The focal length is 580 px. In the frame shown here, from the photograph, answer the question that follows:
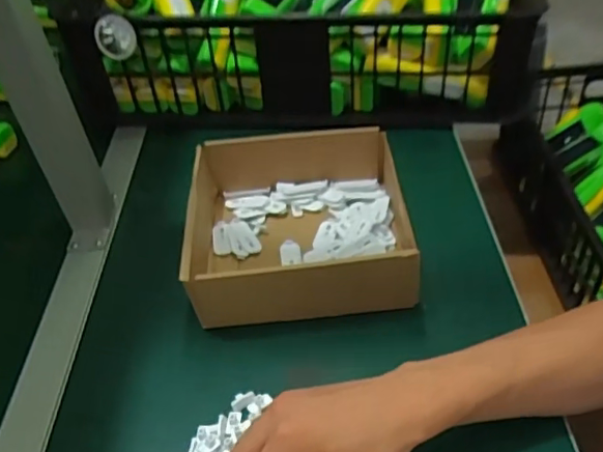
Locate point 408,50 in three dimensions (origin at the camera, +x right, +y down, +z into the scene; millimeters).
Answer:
(131, -203, 738)

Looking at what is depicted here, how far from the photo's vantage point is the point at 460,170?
0.735 meters

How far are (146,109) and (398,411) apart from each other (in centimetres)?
58.8

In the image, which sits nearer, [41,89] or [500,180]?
[41,89]

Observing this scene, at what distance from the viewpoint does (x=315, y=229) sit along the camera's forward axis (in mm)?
624

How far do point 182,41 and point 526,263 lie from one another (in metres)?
0.569

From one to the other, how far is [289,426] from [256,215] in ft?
1.040

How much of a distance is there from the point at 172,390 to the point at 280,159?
0.274m

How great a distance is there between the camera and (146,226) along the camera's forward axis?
0.649 metres

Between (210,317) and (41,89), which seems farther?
(41,89)

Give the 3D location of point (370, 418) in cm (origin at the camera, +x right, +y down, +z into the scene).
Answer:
(4.3, 11.9, 34.2)

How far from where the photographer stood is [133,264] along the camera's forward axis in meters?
0.597

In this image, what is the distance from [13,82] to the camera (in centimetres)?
55.5

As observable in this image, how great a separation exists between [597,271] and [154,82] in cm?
60.9

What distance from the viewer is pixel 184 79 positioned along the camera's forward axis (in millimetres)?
773

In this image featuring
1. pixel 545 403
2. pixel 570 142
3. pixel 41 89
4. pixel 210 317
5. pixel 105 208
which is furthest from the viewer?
pixel 570 142

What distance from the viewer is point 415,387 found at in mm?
359

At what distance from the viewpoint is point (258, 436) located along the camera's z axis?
0.351 m

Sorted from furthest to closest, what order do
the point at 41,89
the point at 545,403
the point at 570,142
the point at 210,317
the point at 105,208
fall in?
the point at 570,142
the point at 105,208
the point at 41,89
the point at 210,317
the point at 545,403

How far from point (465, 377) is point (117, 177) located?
19.56 inches

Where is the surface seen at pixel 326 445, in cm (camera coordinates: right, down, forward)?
(1.6, 13.2, 33.3)

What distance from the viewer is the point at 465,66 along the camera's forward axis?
770 millimetres
